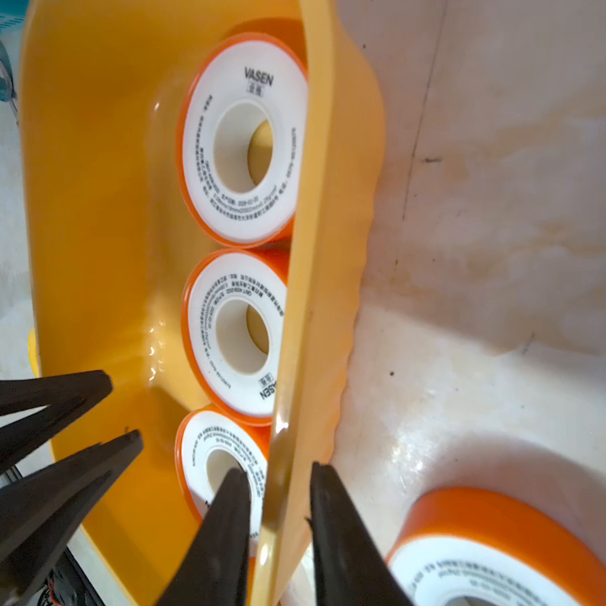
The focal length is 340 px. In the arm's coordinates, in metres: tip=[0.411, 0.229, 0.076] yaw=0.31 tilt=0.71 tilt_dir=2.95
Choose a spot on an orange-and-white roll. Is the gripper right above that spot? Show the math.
Orange-and-white roll: at (248, 89)
Where the gripper would land: (282, 486)
Offset right in the picture ~ -0.042 m
Offset up in the picture ~ 0.116 m
Picture right, in the arm's axes = (cos(yaw), sin(yaw)) = (cos(0.31), sin(0.31)) = (0.952, 0.305)
Picture up, in the arm's axes = (-sin(yaw), cos(yaw)) = (-0.305, 0.952)
Move = offset right * picture right + offset up * picture up = -0.042 * (0.952, 0.305) + 0.116 * (-0.305, 0.952) = (-0.075, 0.098) m
Target = tip + move = (0.411, 0.229) + (-0.075, 0.098) = (0.336, 0.327) m
Distance to move = sqrt((-0.075)**2 + 0.098**2) = 0.123 m
Lined up (within 0.02 m)? 0.123 >= 0.02, so no
